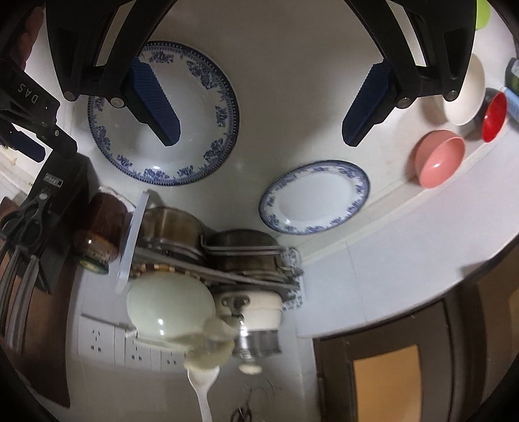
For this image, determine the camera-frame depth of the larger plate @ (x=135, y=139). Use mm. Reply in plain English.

Roughly 236 mm.

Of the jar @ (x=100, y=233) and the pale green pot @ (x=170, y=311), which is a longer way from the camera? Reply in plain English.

The jar is farther.

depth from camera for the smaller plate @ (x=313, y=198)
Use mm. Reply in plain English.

Looks like 374 mm.

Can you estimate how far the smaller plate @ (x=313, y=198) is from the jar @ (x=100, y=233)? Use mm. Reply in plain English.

Estimated: 400 mm.

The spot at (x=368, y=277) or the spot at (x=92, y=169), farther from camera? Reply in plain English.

The spot at (x=368, y=277) is the farther one.

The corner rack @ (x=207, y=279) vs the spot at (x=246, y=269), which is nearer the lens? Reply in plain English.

It looks like the corner rack @ (x=207, y=279) is nearer.

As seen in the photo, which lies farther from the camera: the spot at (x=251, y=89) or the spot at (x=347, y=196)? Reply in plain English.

the spot at (x=347, y=196)

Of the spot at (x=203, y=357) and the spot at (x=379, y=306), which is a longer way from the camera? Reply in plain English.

The spot at (x=379, y=306) is further.

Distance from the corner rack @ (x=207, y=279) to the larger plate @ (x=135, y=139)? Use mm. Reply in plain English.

They're about 256 mm apart.

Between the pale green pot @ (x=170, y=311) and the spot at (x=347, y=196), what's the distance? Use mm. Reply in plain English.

Straight line: 368 mm.

